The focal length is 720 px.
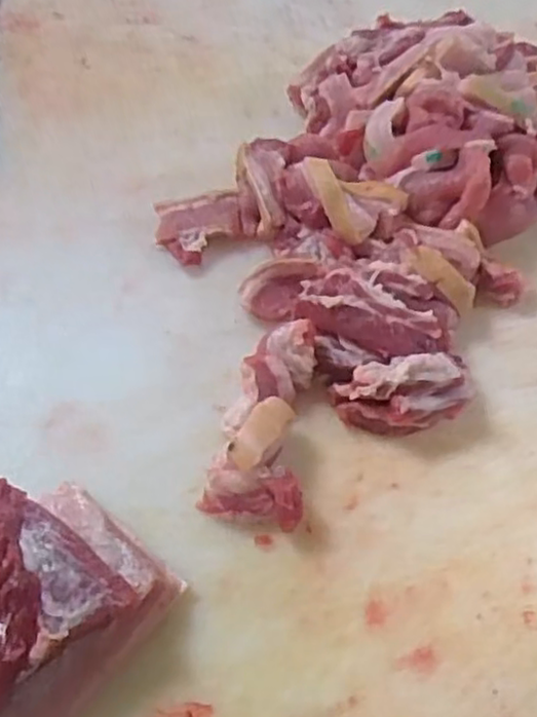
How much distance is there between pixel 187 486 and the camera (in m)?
0.38

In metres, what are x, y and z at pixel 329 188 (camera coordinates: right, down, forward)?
(0.038, -0.107, 0.458)

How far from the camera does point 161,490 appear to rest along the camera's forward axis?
0.38m

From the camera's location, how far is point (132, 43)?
61.8 centimetres

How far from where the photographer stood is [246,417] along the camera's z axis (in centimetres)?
39.2

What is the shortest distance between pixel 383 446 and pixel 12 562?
0.21 metres

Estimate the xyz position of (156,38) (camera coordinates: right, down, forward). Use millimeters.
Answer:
(-96, -272, 620)

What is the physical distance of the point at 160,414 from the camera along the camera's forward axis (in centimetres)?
41.3

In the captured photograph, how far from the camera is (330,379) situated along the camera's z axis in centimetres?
42.6

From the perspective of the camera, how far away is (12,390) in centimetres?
41.1

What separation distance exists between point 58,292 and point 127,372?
3.01 inches

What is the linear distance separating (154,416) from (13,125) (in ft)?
0.89

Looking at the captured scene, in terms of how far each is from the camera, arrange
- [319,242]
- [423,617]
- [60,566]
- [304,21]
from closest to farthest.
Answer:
1. [60,566]
2. [423,617]
3. [319,242]
4. [304,21]

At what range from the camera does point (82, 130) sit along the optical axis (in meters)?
0.55

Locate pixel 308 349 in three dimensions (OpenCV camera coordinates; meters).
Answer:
(0.023, -0.005, 0.407)

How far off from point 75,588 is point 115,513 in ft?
0.21

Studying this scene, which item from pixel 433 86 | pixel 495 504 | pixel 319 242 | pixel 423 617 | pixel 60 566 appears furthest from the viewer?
pixel 433 86

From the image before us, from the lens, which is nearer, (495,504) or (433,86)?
(495,504)

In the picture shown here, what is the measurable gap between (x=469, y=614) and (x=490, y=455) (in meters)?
0.09

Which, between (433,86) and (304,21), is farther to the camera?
(304,21)

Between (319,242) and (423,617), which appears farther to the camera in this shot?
(319,242)

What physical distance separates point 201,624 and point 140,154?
1.142 ft

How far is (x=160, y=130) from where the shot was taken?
0.55 meters
